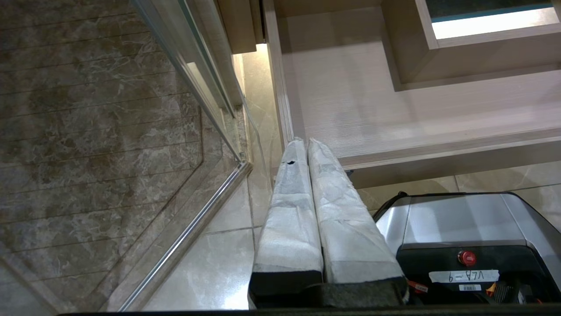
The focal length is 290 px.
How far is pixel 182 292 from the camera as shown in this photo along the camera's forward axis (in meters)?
0.74

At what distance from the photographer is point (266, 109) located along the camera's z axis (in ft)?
2.86

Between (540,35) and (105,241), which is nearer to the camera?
(540,35)

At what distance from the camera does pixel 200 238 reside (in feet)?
2.54

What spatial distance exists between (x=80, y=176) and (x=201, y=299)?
0.48 m

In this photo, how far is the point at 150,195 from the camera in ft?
2.56

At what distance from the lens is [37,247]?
2.494 ft

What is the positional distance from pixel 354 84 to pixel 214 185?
0.45 metres

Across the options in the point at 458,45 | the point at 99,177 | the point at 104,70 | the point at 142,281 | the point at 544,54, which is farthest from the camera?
the point at 104,70

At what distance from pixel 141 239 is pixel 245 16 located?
602 millimetres

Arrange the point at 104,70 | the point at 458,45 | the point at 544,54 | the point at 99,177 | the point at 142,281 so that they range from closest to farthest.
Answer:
the point at 458,45 < the point at 544,54 < the point at 142,281 < the point at 99,177 < the point at 104,70

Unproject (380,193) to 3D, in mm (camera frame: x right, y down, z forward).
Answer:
(267, 73, 739)

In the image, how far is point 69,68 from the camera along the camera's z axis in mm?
896

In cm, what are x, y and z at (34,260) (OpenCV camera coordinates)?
(-63.8, 24.8, 75.4)

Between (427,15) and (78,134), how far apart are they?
92.5 cm

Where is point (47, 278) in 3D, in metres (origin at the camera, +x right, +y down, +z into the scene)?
(-0.594, 0.290, 0.741)

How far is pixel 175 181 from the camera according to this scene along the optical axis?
794mm

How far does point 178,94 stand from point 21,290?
2.141 ft

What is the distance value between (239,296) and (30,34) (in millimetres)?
1062

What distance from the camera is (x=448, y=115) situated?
0.58 metres

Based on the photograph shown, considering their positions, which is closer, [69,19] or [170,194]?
[170,194]

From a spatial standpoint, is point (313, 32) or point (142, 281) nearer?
point (313, 32)

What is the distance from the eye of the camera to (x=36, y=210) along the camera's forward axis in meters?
0.78
